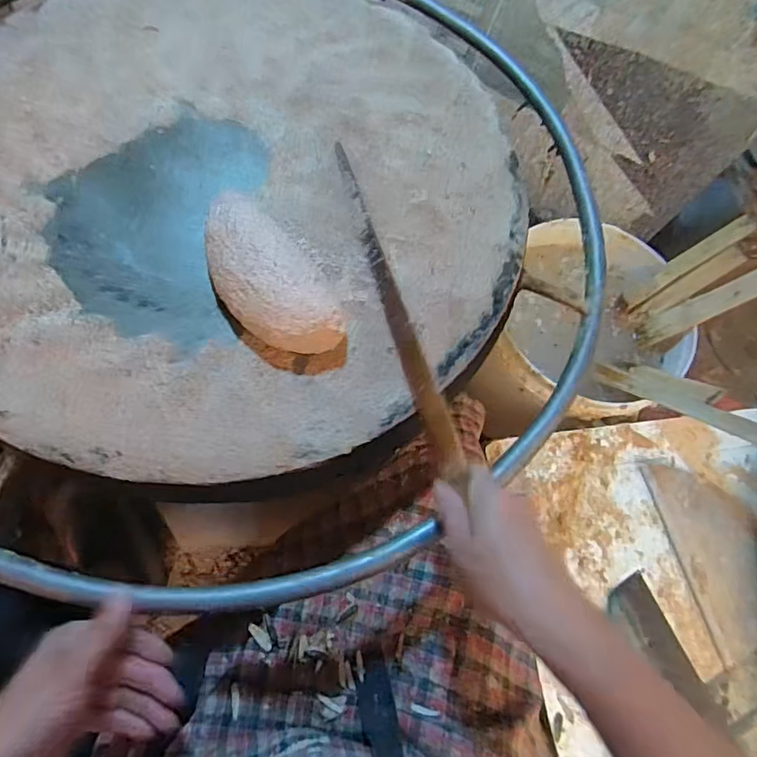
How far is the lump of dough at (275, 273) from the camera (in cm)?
44.9
